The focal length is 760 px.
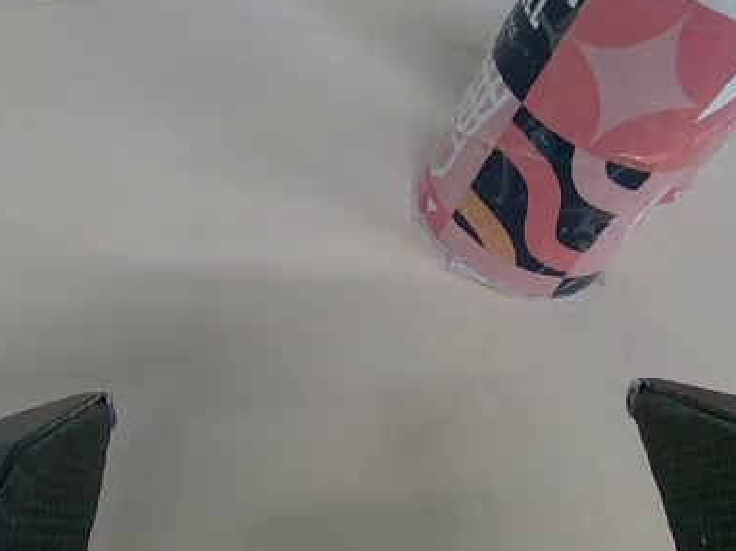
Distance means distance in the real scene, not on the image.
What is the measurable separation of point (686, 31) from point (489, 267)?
80 millimetres

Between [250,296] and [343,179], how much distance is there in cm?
6.4

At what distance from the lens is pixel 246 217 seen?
20.3cm

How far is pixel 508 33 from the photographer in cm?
20.7

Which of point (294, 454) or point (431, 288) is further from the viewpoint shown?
point (431, 288)

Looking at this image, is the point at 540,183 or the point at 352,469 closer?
the point at 352,469

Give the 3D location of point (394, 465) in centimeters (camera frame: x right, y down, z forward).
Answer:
(0.6, 4.1, 15.9)

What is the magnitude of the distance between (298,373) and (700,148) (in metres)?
0.114

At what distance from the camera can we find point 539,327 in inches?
8.54

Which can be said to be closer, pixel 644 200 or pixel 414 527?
pixel 414 527

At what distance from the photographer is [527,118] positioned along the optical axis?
7.84 inches

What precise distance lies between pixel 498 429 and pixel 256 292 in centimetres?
6.7

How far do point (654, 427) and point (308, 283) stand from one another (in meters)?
0.110

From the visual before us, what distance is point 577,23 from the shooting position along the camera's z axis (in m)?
0.182

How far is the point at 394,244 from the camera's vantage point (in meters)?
0.219

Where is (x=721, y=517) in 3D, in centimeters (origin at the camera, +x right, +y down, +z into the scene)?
(3.9, 2.6, 8.2)

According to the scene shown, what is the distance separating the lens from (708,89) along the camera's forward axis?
0.588ft

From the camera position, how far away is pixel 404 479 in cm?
15.7

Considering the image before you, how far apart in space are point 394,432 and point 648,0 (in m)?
0.108

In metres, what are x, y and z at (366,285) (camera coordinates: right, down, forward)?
(-0.001, 0.003, 0.202)

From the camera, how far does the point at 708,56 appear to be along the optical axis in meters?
0.173
